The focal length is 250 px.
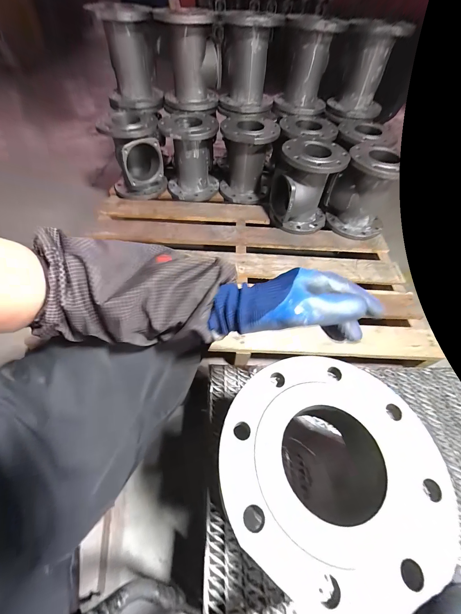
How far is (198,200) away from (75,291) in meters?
0.90

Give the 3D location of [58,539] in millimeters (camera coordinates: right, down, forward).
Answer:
(-189, 257, 280)

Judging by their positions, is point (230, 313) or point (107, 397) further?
point (107, 397)

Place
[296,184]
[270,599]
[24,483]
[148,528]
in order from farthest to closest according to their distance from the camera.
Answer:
[296,184]
[148,528]
[270,599]
[24,483]

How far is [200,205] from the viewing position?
1.04 metres

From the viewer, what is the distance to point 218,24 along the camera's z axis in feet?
2.48

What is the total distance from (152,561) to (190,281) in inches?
23.80

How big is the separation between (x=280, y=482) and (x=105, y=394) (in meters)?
0.23

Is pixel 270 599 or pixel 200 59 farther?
pixel 200 59

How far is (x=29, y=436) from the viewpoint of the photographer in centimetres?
28.6

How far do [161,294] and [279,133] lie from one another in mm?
868

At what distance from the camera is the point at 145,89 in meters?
0.92

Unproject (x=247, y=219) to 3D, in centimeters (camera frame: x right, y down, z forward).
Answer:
(6.6, -34.2, 99.1)

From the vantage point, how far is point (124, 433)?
0.34m

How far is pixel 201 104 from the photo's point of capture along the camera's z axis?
0.95 m

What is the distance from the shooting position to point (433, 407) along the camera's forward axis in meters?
0.53

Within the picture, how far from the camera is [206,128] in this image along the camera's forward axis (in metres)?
0.84

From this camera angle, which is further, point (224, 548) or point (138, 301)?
point (224, 548)

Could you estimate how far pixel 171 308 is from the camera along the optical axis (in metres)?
0.27

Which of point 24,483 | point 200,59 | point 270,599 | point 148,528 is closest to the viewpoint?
point 24,483

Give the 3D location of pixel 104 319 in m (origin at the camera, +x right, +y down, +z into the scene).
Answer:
(-0.128, 0.013, 0.258)

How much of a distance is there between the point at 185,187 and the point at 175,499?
1047 millimetres

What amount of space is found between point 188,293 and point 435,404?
1.903 ft
